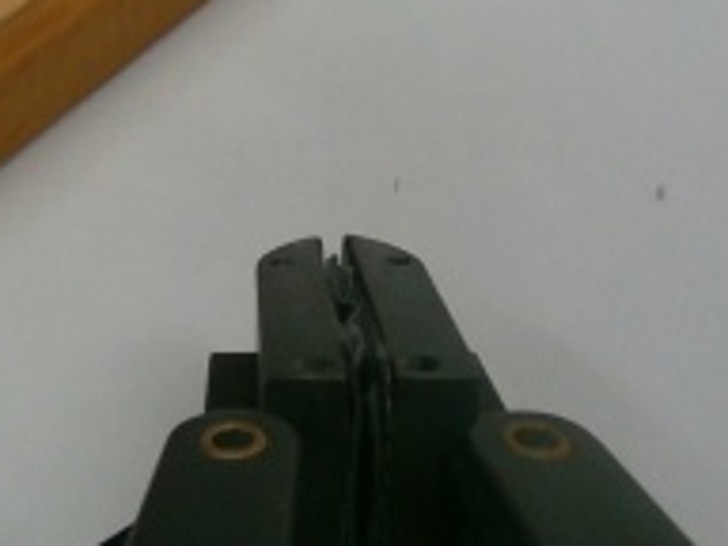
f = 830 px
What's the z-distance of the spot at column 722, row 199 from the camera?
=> around 164 mm
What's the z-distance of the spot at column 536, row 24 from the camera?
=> around 184 mm
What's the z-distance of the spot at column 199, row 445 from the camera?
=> around 67 mm
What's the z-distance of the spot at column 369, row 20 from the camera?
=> around 181 mm
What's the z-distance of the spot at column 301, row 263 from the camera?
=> around 97 mm
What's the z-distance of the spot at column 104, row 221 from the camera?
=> around 150 mm
